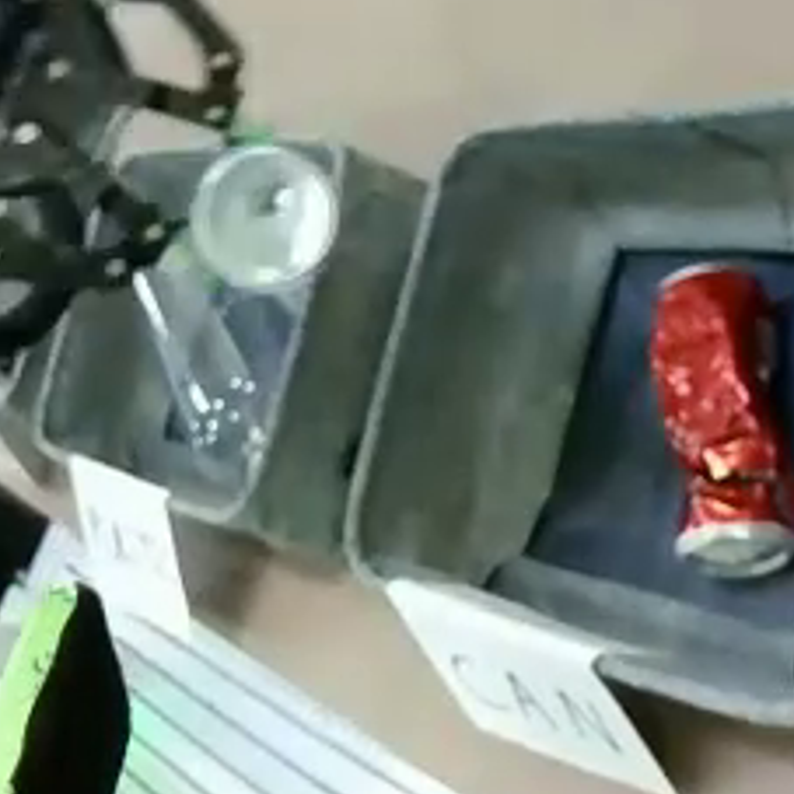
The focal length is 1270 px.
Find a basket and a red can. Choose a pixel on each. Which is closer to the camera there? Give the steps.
Basket: at (505, 323), depth ≈ 62.9 cm
Red can: at (718, 417), depth ≈ 50.2 cm
Compare the depths: 50.2 < 62.9
Closer: red can
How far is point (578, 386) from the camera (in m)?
0.644
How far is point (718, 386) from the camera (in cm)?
50.5
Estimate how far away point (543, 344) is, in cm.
64.0
